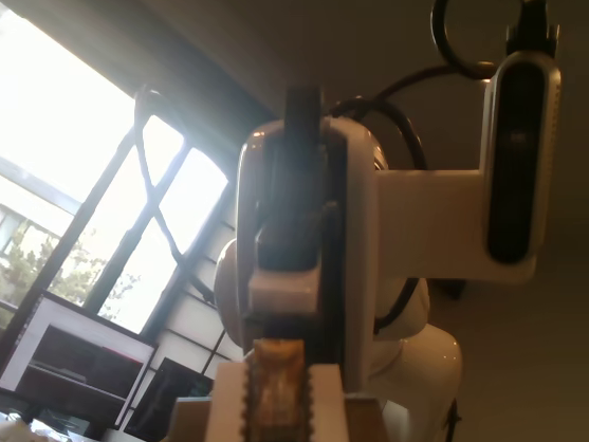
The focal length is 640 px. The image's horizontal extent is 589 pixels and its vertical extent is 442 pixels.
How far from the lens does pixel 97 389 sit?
2.226 m

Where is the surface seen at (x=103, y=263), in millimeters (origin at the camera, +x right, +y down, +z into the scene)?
(-873, 196, 2944)

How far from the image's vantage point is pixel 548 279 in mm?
3114

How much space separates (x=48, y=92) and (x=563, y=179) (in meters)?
2.137

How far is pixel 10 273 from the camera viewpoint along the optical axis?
2781 mm

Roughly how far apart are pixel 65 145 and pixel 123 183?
29.9 centimetres

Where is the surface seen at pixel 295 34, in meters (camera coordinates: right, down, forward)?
(0.003, -0.634, 2.212)

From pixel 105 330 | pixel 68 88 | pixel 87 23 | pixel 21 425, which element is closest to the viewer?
pixel 21 425

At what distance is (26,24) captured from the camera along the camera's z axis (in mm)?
2733

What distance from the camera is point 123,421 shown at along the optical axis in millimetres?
2317

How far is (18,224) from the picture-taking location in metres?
2.786

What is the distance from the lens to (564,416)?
2.675 m

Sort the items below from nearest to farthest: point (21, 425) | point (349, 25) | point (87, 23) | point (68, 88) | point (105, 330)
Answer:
point (21, 425) → point (349, 25) → point (105, 330) → point (87, 23) → point (68, 88)

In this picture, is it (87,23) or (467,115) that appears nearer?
(467,115)

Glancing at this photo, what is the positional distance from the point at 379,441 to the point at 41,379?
2170 millimetres

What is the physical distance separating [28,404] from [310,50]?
1499 mm

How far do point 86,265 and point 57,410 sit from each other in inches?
35.70

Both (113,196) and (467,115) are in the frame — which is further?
(113,196)

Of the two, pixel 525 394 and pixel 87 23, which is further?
pixel 525 394

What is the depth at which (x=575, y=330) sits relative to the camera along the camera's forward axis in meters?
2.855

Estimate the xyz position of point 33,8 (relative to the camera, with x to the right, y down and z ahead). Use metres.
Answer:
(-1.051, -0.852, 2.626)

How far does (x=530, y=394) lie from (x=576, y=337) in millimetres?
321

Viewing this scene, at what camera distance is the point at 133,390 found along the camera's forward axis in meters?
2.341
